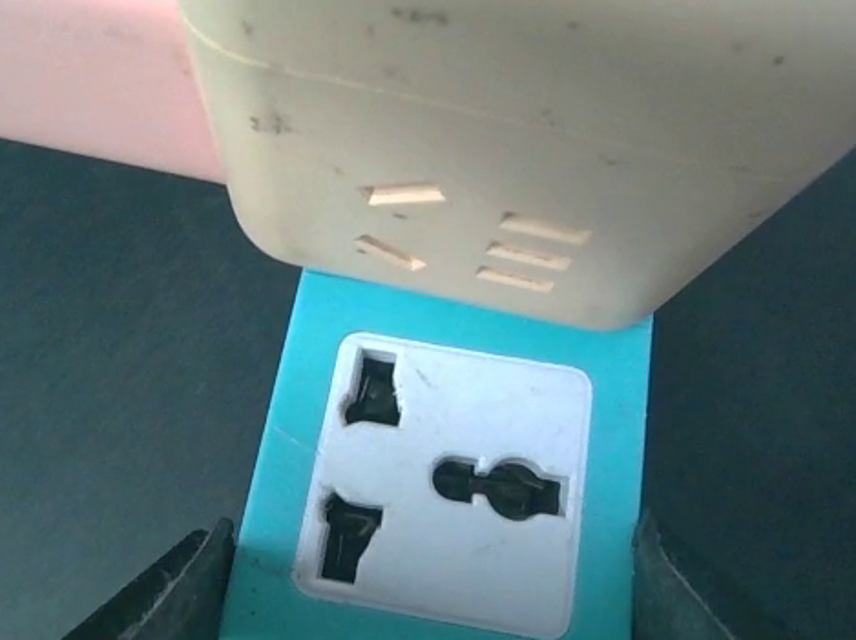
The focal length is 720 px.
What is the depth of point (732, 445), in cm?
12.4
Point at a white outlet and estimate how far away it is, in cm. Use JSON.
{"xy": [482, 429], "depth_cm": 9.1}
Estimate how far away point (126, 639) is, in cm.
6.4
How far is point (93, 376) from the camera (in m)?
0.13
